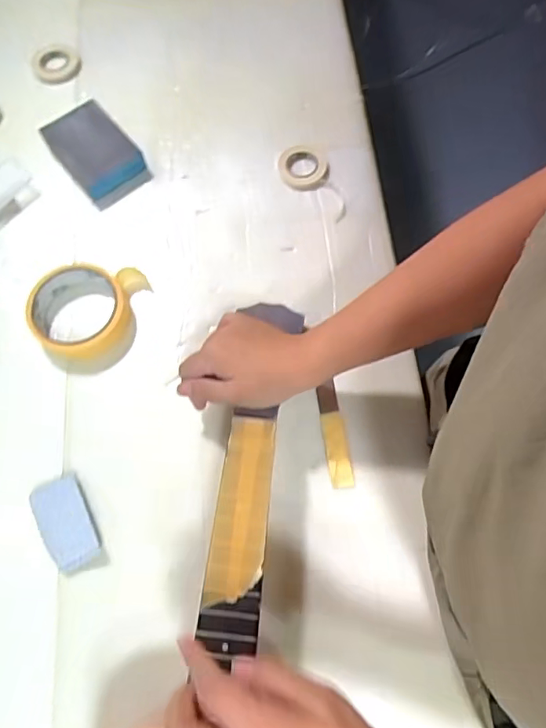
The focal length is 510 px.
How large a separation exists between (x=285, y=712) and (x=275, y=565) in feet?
0.50

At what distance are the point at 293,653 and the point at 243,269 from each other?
34.6 centimetres

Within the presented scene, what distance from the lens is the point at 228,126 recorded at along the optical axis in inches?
22.28

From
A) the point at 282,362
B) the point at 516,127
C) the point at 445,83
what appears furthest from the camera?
the point at 516,127

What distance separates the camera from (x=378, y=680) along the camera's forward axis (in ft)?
1.29

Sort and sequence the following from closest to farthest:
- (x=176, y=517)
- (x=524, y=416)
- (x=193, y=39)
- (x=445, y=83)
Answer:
(x=524, y=416) < (x=176, y=517) < (x=193, y=39) < (x=445, y=83)

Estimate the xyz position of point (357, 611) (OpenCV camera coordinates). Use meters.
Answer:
(0.068, 0.198, 0.410)

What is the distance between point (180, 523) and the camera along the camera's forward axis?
440 millimetres

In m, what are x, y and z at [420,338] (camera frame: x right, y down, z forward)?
(0.108, -0.019, 0.377)

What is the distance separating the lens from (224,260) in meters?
0.52

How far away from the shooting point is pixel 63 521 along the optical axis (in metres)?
0.43

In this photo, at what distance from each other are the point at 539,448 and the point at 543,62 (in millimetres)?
1815

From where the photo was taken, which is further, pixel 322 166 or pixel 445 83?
pixel 445 83

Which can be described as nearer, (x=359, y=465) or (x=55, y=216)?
(x=359, y=465)

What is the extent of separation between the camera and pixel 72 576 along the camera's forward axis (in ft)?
1.38

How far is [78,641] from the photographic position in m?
0.41

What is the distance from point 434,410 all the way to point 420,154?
150.0 centimetres

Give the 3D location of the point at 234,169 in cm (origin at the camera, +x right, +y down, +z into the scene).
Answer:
(-4.1, -21.2, 55.6)

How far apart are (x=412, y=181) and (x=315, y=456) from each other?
1542 millimetres

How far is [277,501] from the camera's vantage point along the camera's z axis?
1.439 feet

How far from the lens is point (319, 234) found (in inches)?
20.94

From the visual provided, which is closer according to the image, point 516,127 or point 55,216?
point 55,216
